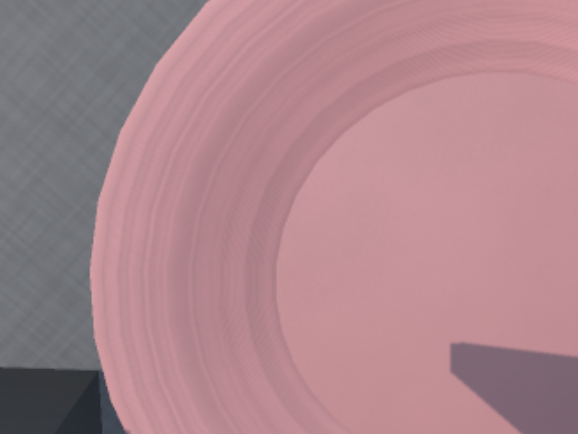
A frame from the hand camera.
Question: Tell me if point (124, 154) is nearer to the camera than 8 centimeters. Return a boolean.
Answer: False

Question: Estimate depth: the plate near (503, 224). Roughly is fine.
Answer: 19 centimeters.

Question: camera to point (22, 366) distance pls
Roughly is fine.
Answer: 22 centimeters.

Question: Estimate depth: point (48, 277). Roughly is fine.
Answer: 21 centimeters.

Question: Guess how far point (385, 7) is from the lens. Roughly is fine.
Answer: 17 centimeters.

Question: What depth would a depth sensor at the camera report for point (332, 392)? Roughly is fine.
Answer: 21 centimeters.

